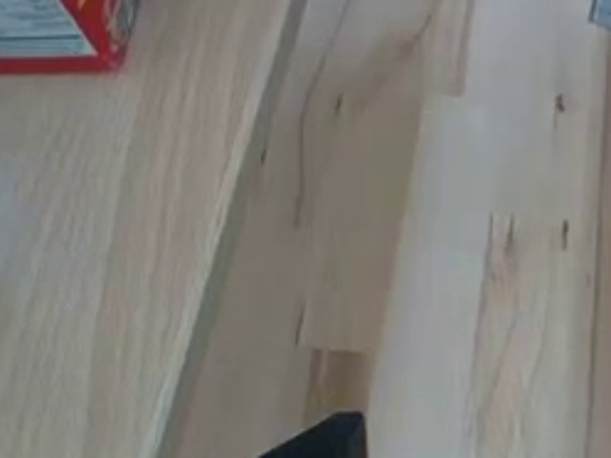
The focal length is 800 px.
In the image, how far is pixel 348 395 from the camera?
0.360 meters

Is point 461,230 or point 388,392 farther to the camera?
point 461,230

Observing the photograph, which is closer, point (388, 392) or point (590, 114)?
point (388, 392)

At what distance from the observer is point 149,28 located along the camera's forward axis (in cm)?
28.4

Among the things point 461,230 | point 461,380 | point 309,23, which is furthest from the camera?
point 309,23

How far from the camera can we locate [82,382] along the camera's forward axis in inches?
8.86

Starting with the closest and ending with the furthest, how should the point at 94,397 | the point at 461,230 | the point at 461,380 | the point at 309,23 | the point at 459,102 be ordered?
1. the point at 94,397
2. the point at 461,380
3. the point at 461,230
4. the point at 459,102
5. the point at 309,23

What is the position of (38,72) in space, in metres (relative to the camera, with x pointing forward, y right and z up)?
(0.283, -0.081, 0.048)

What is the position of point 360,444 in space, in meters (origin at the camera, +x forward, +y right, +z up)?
(0.102, 0.007, -0.028)

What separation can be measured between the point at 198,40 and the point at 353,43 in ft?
0.652

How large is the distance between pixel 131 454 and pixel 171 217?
0.225 feet

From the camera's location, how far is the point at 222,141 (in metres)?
0.254

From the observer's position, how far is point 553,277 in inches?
14.32

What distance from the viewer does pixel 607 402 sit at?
32.8 centimetres

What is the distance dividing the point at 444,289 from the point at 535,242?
0.165ft

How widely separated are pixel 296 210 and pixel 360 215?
0.033 meters

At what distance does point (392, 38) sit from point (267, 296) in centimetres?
16.6

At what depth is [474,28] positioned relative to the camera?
1.469 feet

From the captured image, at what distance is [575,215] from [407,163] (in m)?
0.090

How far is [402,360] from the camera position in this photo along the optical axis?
0.362 m

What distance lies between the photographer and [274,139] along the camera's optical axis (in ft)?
1.441

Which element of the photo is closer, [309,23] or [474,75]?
[474,75]

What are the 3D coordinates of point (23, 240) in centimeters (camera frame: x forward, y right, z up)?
(25.2, -7.8, -0.4)
